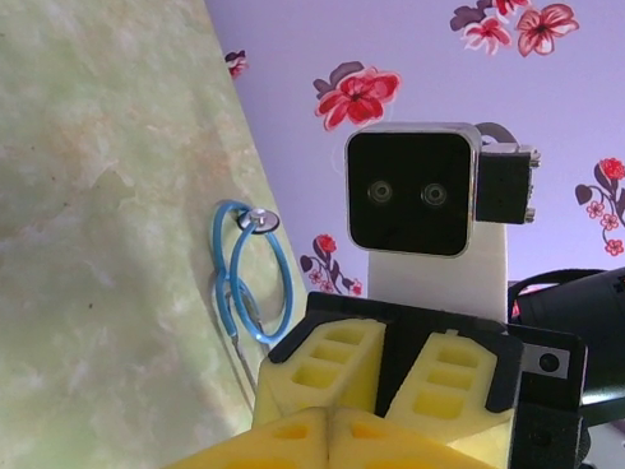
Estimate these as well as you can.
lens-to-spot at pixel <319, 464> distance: 0.067 m
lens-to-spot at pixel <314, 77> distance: 0.695 m
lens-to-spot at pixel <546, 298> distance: 0.229 m
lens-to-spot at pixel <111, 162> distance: 0.400 m
